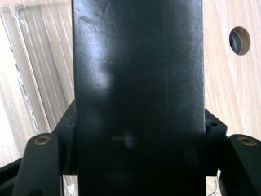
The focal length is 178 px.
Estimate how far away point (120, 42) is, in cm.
6.8
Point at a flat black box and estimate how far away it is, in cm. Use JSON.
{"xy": [139, 93], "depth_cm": 6.8}
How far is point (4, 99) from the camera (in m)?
0.20
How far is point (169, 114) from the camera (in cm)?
6.8
